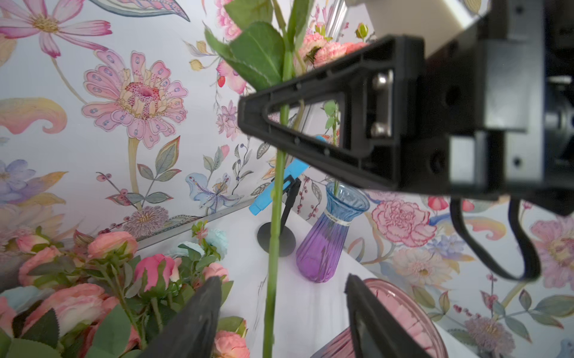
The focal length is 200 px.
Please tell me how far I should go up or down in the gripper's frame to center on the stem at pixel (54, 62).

9.2 cm up.

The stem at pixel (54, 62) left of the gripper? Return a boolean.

True

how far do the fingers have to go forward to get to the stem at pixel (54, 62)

Approx. 21.6 cm.

